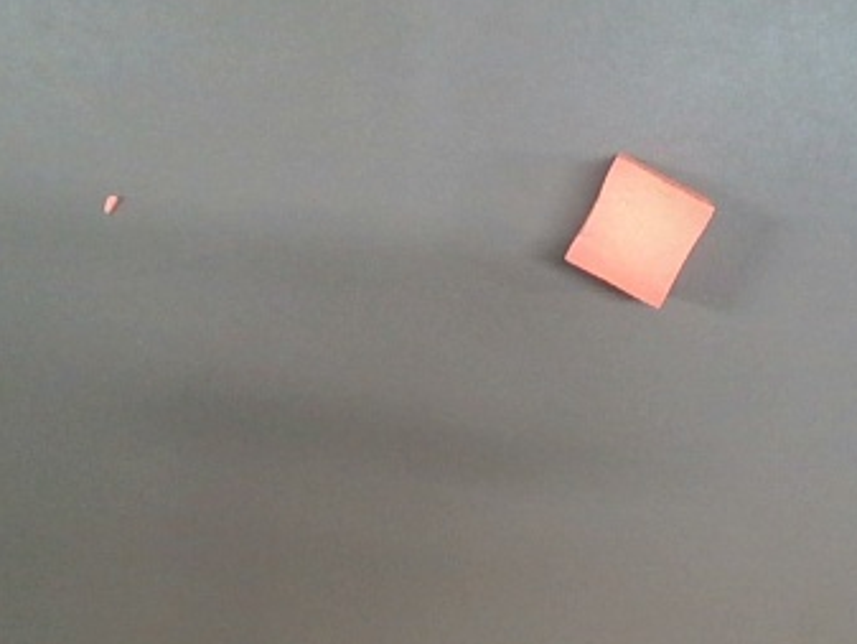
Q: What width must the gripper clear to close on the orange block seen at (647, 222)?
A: Just about 6.0 cm.
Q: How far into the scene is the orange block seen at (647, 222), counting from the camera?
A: Maybe 55.1 cm.
